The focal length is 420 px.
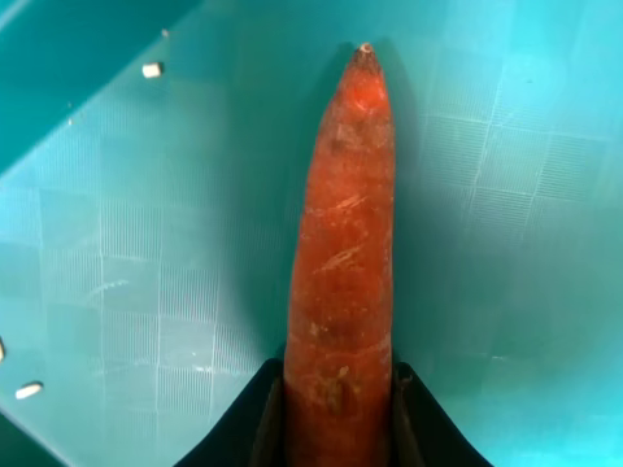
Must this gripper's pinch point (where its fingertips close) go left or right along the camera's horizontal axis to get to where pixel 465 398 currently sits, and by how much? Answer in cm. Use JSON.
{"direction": "right", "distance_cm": 3.2}

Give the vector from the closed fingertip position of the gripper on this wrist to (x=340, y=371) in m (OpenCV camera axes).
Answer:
(0.000, -0.009, -0.020)

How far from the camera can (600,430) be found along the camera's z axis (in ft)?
0.331

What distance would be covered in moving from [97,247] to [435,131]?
0.244 feet

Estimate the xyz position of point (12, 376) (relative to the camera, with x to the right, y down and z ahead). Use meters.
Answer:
(-0.069, 0.033, 0.102)

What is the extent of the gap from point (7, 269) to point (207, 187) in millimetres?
48

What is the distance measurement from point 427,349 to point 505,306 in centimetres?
2.0

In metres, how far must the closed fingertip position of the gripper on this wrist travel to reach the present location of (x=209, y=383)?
0.029

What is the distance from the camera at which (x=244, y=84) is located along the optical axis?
82 millimetres

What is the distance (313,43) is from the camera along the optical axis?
8.0cm

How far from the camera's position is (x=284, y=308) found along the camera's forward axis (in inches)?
3.73

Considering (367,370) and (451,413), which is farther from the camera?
(451,413)

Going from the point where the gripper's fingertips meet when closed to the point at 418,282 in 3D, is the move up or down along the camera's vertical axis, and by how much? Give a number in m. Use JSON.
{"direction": "up", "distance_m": 0.023}

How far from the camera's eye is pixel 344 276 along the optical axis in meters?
0.074

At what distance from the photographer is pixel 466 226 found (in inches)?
3.47

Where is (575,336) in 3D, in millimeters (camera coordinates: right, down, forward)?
(62, 24, 94)

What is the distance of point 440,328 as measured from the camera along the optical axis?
3.73 inches

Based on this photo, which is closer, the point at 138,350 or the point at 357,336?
the point at 357,336

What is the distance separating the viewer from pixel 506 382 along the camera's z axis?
0.098 meters

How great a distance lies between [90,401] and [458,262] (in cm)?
9.2

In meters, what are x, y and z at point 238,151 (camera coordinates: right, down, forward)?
(-0.015, -0.017, 0.086)

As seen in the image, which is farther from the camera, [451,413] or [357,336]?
[451,413]

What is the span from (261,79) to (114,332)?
2.54 inches

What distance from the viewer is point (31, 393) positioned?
0.103 metres

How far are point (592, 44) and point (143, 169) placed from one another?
0.092 meters
